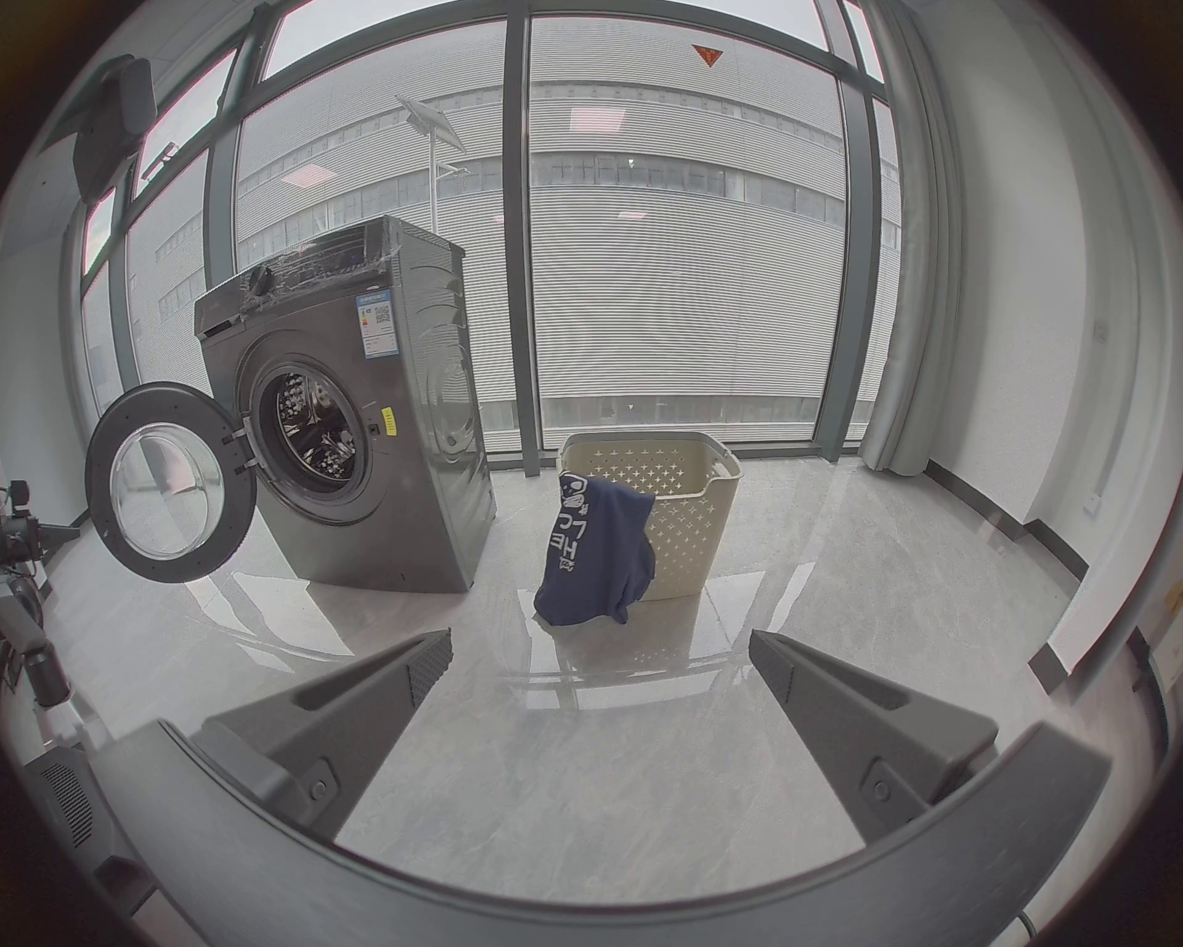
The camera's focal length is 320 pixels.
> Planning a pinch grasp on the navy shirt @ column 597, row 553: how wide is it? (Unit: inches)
About 9.0 inches, judging by the image.
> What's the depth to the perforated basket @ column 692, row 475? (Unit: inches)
33.2 inches from the camera.
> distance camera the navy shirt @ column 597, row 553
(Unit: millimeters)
That's 605 millimeters.
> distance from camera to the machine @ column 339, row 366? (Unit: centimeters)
I'd estimate 48.3 centimeters.
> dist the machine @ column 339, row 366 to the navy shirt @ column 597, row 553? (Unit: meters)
About 0.609 meters apart.
